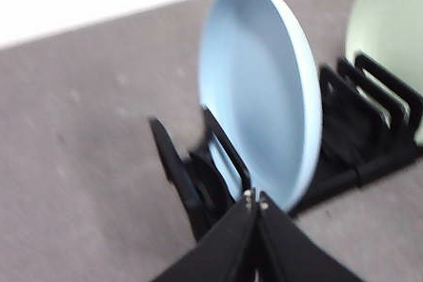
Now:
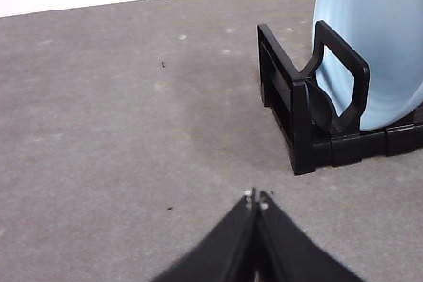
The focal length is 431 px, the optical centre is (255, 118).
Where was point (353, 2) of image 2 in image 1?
[233, 84]
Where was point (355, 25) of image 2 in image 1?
[237, 105]
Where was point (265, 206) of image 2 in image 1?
on the gripper
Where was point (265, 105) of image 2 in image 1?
[168, 181]
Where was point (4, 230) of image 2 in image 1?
out of view
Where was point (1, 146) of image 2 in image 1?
out of view
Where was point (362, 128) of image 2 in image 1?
hidden
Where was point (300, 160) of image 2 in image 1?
hidden
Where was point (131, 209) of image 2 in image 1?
out of view
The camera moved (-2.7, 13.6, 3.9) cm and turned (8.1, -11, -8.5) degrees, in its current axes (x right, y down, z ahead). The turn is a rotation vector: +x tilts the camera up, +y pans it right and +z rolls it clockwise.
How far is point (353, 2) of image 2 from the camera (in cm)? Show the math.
Match in image 1: (233, 84)
Lens distortion: small
Corrected for the turn = (233, 84) rotated by (-8.1, 11, 8.5) degrees = (317, 148)
Parallax in y = 148 - 2 = 146 px
Pixels from centre = 148 - 118 = 30 px
Depth = (focal length * move down - pixels from centre * move ahead) / parallax = (431 * 13.6 - 30 * 3.9) / 146 = (5861.6 - 117) / 146 = 5744.6 / 146 = 39.3 cm
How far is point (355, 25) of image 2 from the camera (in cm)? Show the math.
Match in image 1: (237, 105)
Lens distortion: small
Corrected for the turn = (237, 105) rotated by (-8.1, 11, 8.5) degrees = (318, 170)
Parallax in y = 170 - 25 = 145 px
Pixels from centre = 170 - 118 = 52 px
Depth = (focal length * move down - pixels from centre * move ahead) / parallax = (431 * 13.6 - 52 * 3.9) / 145 = (5861.6 - 202.8) / 145 = 5658.8 / 145 = 39.0 cm
